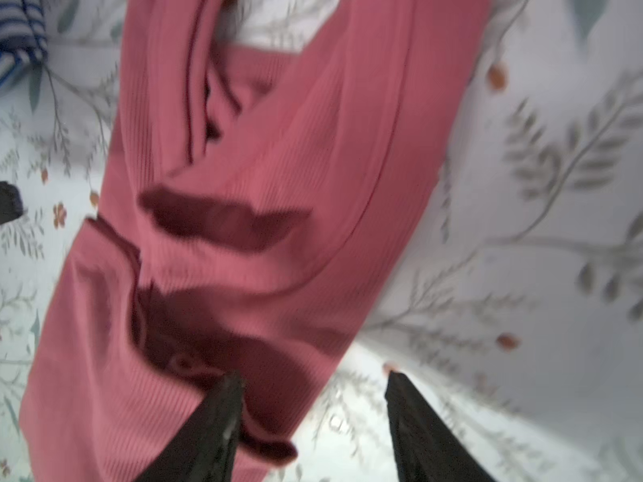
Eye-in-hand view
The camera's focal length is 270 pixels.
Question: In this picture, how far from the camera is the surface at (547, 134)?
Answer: 0.095 metres

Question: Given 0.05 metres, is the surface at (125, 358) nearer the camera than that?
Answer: no

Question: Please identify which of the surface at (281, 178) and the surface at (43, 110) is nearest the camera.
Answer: the surface at (281, 178)

